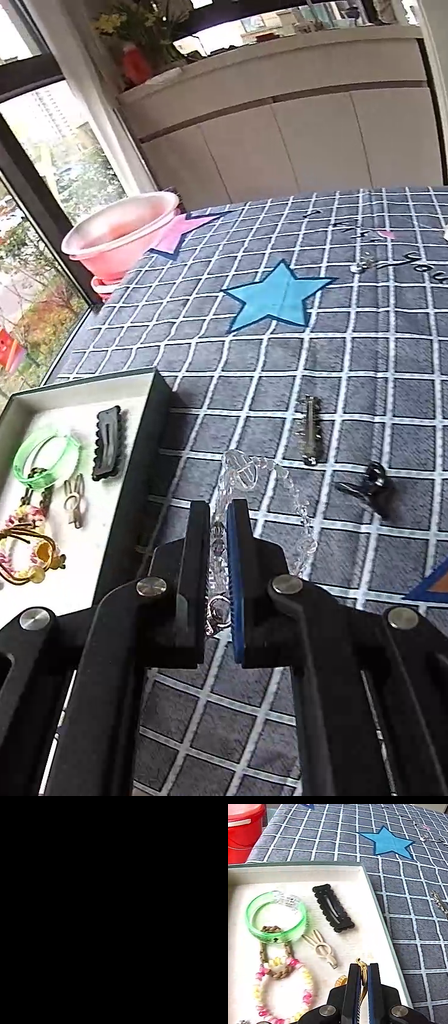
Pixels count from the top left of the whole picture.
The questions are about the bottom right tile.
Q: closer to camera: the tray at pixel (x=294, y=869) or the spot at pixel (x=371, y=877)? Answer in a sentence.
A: Pretty sure it's the tray at pixel (x=294, y=869).
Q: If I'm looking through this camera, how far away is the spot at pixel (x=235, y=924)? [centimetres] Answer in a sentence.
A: Its depth is about 24.4cm.
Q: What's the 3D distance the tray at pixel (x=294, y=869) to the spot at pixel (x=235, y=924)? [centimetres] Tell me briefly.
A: Looks like 11.2cm.
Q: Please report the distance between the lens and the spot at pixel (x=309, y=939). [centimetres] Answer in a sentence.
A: It's 24.0cm away.
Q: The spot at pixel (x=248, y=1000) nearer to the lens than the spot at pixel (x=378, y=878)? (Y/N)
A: Y
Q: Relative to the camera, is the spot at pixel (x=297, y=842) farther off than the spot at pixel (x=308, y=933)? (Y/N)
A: Y
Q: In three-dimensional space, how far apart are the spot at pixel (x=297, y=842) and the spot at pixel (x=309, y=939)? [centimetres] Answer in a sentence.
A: I'd say 21.3cm.
